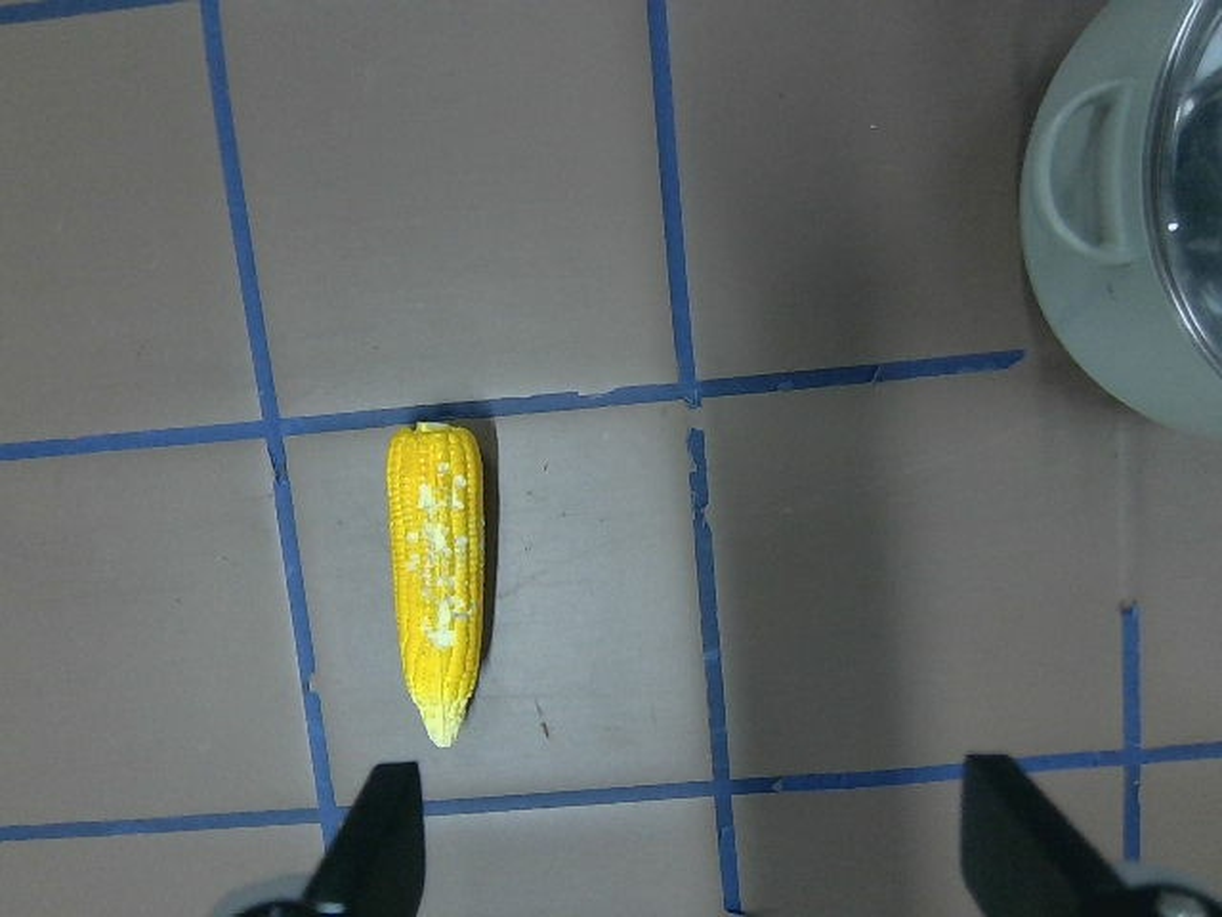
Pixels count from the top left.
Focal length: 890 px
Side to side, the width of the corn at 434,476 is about 46 mm.
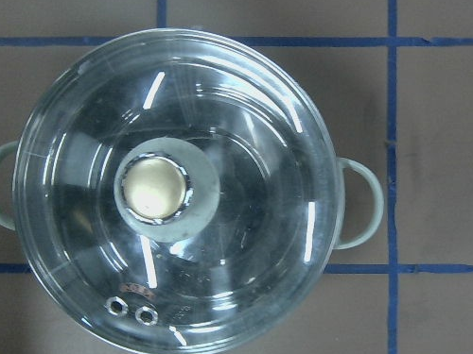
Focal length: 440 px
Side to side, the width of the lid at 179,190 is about 243 mm.
